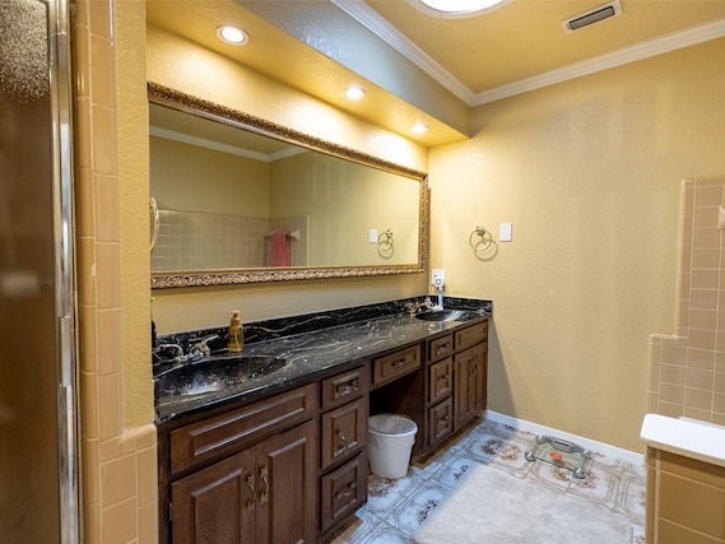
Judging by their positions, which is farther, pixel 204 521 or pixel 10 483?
pixel 204 521

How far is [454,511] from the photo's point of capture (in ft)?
5.99

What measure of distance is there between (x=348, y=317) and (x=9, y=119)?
6.11 feet

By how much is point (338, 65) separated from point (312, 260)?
1.01 meters

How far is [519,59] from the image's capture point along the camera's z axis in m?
2.27

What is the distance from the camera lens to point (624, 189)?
7.39 feet

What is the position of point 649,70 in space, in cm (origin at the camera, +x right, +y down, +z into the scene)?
(165, -116, 217)

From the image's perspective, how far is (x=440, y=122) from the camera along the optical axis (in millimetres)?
2474

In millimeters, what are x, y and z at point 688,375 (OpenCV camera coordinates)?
(1808, 573, 2092)

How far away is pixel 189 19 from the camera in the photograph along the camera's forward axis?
4.55 ft

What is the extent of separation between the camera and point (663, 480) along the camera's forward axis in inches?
30.0

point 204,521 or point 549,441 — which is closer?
point 204,521

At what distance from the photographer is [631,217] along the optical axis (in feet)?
7.35

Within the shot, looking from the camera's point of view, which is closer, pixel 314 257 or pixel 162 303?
pixel 162 303

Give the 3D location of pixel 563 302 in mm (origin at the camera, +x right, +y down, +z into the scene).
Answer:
(1339, 204, 2489)

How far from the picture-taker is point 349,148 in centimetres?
230

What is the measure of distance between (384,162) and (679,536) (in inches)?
89.4

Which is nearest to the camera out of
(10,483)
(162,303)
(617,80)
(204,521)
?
(10,483)

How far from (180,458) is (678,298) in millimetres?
2564

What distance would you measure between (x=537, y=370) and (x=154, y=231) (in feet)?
8.25

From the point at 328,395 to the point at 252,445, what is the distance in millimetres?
360

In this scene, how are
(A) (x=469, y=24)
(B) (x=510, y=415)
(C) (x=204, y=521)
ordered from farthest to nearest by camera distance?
(B) (x=510, y=415) > (A) (x=469, y=24) > (C) (x=204, y=521)

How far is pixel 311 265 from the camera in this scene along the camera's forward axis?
213 centimetres
